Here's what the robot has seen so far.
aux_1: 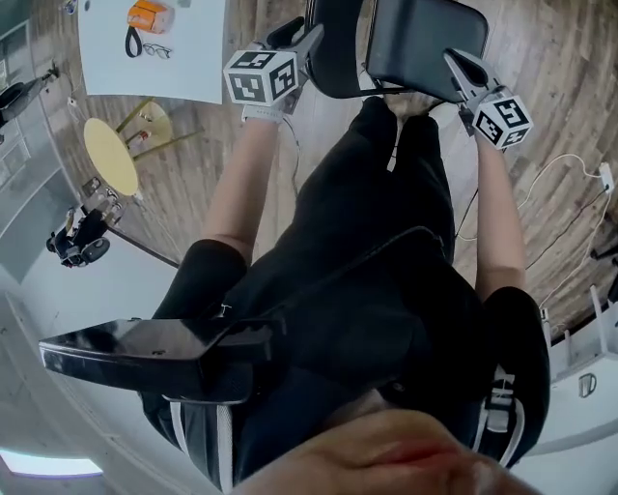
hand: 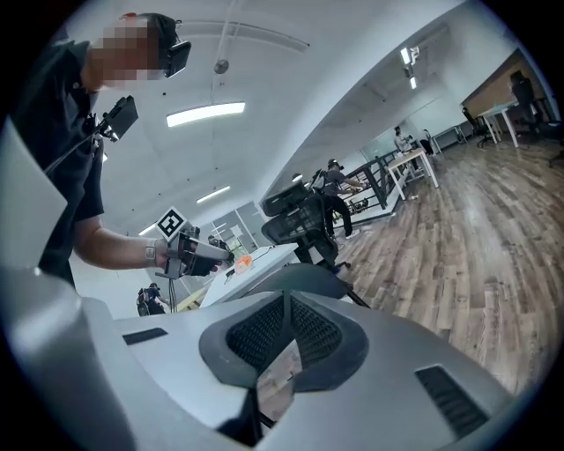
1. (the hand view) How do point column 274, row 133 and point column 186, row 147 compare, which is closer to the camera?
point column 186, row 147
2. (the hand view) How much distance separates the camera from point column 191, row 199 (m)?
4.59
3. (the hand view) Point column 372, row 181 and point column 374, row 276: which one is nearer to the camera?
point column 374, row 276
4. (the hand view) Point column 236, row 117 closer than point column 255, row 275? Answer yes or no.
No.
